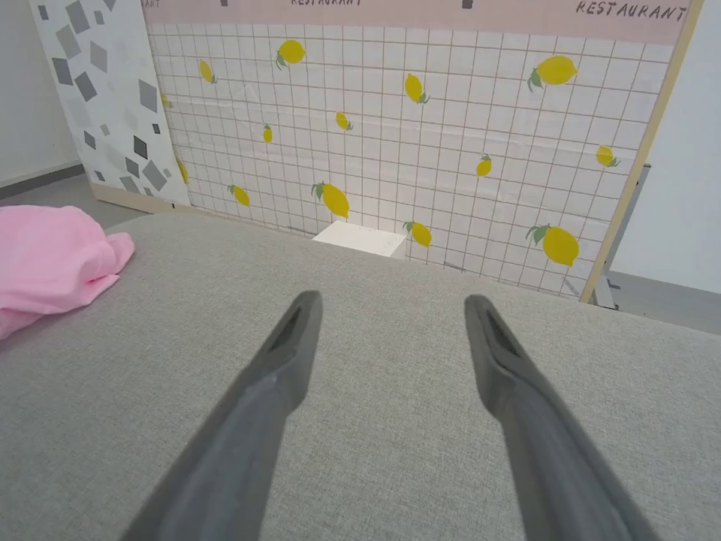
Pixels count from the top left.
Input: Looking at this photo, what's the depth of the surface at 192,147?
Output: 1179 mm.
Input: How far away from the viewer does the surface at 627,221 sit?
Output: 850 mm.
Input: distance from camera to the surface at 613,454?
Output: 233 mm.
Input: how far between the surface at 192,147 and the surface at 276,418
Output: 1280 mm.
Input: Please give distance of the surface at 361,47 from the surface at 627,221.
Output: 739 mm.
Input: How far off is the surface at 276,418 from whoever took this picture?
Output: 77 mm.
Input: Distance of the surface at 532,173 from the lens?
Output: 783 mm.
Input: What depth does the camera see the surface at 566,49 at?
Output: 658 mm.
